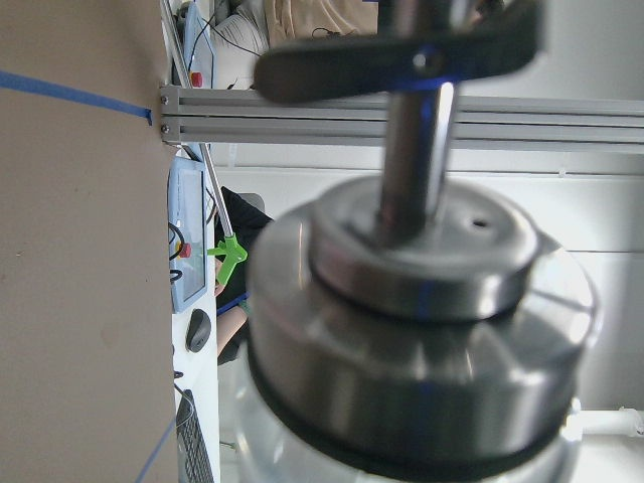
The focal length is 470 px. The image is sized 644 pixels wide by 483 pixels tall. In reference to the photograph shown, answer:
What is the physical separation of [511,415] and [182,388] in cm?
99.9

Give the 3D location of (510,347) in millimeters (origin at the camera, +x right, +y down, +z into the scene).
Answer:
(51, 29, 127)

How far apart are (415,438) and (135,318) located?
44.0 cm

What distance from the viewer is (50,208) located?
0.340m

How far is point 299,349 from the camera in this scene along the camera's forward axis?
12.8cm

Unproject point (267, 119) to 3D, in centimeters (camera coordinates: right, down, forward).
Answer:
(-6.6, -14.1, 54.3)

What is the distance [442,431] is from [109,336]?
0.395 meters

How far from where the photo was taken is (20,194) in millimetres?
305

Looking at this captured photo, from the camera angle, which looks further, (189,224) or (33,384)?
(189,224)

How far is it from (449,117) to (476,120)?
443 mm

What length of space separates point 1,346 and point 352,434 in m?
0.264

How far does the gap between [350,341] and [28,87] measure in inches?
12.03

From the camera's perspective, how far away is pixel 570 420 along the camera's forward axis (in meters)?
0.172

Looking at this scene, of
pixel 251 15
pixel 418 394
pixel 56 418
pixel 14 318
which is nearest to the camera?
pixel 418 394

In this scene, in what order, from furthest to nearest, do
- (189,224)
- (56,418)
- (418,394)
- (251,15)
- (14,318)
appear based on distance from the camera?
(251,15) > (189,224) > (56,418) > (14,318) > (418,394)

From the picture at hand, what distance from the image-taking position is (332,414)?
0.128m

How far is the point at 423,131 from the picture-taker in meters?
0.129

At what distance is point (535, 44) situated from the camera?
137 mm

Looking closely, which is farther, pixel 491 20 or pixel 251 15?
pixel 251 15

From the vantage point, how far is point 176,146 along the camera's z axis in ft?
1.869

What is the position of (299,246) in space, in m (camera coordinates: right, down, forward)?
(-0.008, 0.002, 0.155)

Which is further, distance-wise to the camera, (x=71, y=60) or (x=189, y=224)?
(x=189, y=224)

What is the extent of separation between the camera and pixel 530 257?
0.457ft
